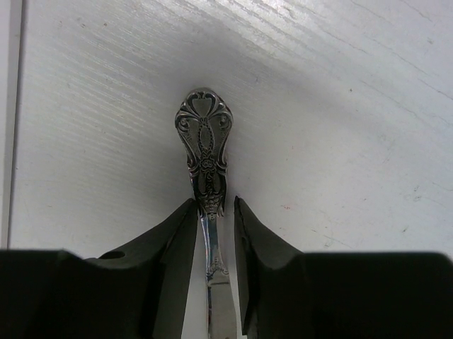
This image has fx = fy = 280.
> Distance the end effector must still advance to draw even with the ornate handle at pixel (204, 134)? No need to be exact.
0.01 meters.
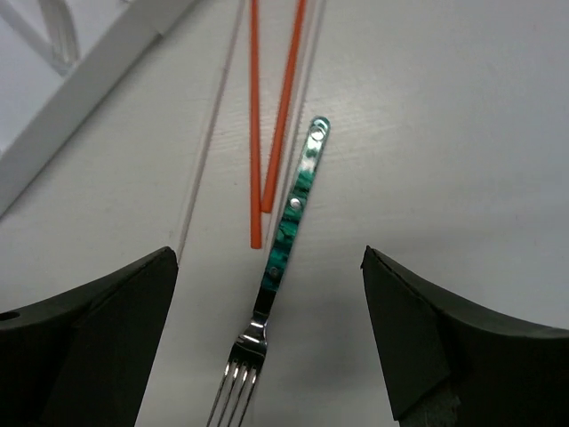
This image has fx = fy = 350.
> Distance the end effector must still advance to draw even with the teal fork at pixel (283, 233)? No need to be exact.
0.05 meters.
